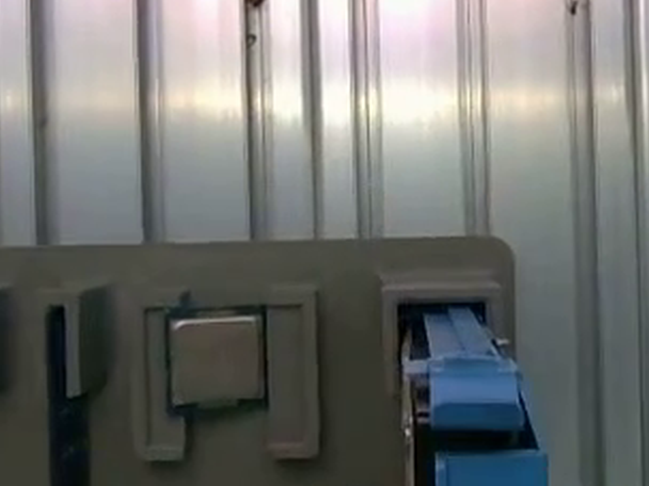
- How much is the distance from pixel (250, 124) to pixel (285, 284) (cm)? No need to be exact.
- Around 6 centimeters, point to point.
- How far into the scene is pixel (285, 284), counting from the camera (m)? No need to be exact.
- The depth is 0.31 meters.
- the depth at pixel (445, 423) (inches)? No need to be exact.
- It's about 6 inches away.
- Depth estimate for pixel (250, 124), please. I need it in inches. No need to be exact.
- It's 13 inches away.
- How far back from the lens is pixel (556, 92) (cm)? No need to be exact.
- Around 31 centimeters.
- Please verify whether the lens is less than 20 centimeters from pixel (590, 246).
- no
